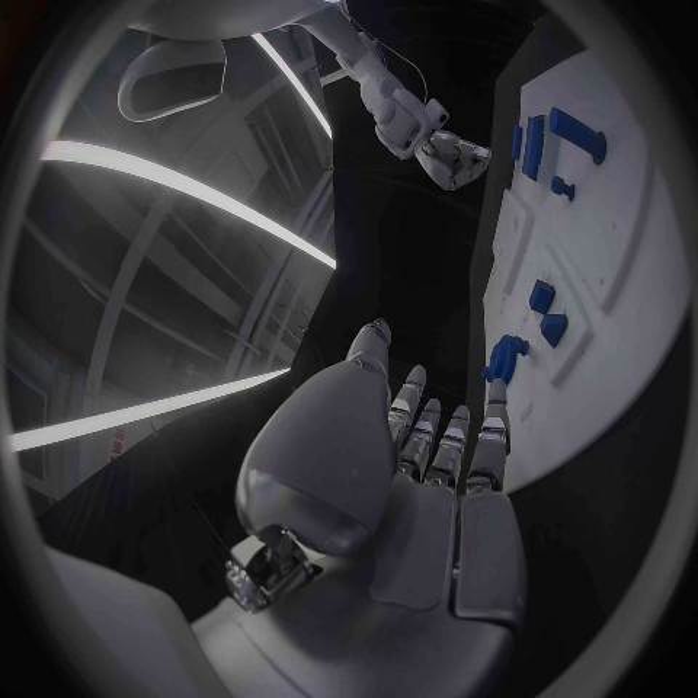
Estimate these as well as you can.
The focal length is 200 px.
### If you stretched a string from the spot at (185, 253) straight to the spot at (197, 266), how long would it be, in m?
0.18m

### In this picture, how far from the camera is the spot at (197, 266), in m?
1.71m

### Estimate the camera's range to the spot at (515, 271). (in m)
0.19m

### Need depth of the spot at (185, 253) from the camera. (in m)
1.57m

